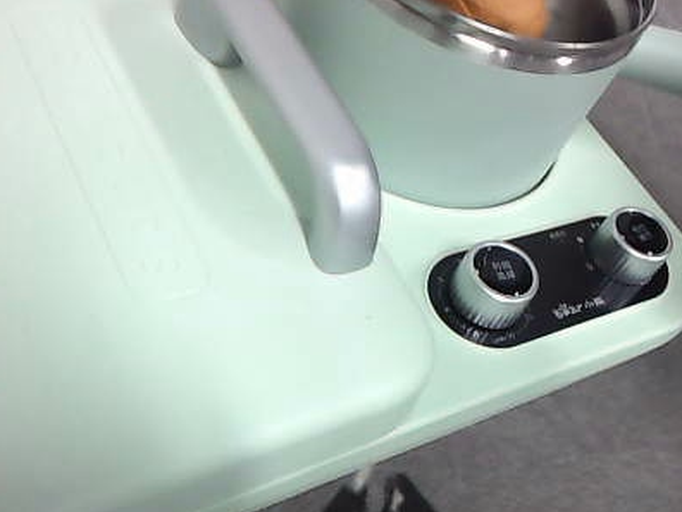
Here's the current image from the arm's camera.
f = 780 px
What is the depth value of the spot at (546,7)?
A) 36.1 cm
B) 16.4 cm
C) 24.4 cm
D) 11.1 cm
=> A)
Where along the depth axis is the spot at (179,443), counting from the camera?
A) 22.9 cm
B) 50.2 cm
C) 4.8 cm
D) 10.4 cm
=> A)
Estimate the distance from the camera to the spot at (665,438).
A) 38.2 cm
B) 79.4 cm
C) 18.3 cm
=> A)
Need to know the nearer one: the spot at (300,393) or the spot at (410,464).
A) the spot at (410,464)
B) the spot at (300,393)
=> B)
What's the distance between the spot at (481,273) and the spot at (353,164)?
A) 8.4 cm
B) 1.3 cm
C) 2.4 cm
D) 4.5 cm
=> A)
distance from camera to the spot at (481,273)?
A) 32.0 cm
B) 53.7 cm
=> A)
